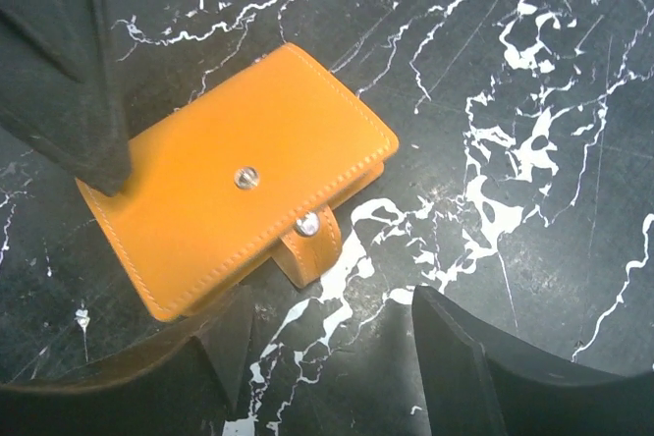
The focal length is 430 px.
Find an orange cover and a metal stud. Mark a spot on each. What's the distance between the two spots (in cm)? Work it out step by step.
Orange cover: pixel (282, 123), depth ≈ 15.9 cm
Metal stud: pixel (247, 179), depth ≈ 15.0 cm
Offset in the image plane ≈ 2.5 cm
Depth offset = 15.9 - 15.0 = 0.9 cm
Distance = √(offset in the image plane² + depth offset²) = √(2.5² + 0.9²) = 2.7 cm
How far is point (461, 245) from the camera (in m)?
0.180
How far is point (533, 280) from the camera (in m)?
0.178
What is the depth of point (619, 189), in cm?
19.0
